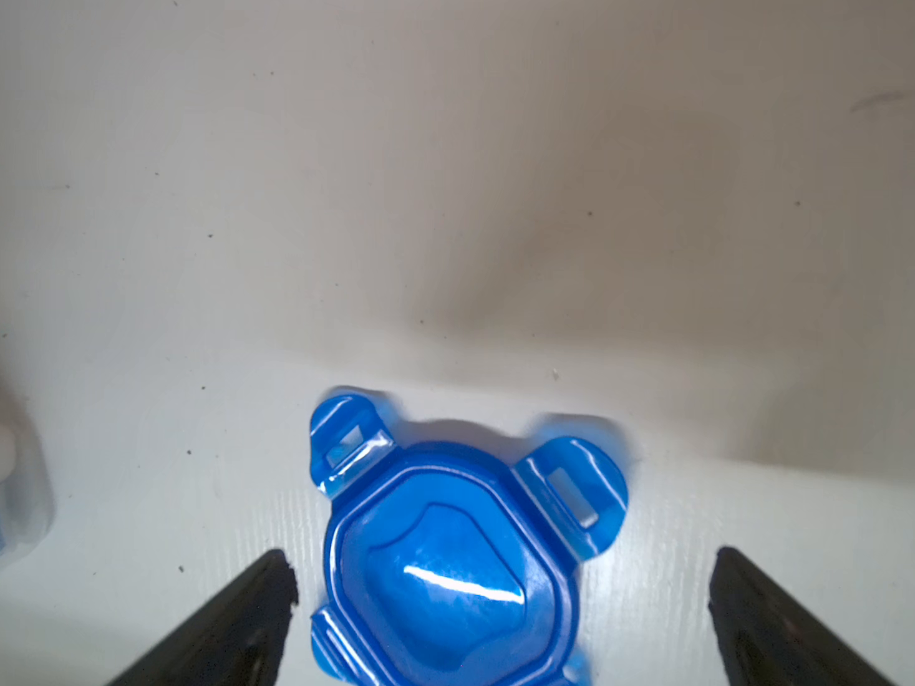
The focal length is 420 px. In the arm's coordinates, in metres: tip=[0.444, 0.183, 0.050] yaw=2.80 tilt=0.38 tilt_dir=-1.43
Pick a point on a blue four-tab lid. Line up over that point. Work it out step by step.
Blue four-tab lid: pixel (461, 537)
Going straight down, the gripper lands at: (516, 500)
Error right in the picture ≈ -0.018 m
Error up in the picture ≈ -0.015 m
Picture right, in the arm's axes = (cos(yaw), sin(yaw)) = (cos(2.80), sin(2.80)) = (-0.942, 0.335)
Picture up, in the arm's axes = (-sin(yaw), cos(yaw)) = (-0.335, -0.942)
Move = error right × picture right + error up × picture up = -0.018 × (-0.942, 0.335) + (-0.015) × (-0.335, -0.942) = (0.022, 0.008) m
Target = tip + move = (0.444, 0.183) + (0.022, 0.008) = (0.466, 0.191) m
Distance to move = √(0.022² + 0.008²) = 0.023 m
Lined up to begin with (within 0.02 m)? 0.023 ≥ 0.02, so no
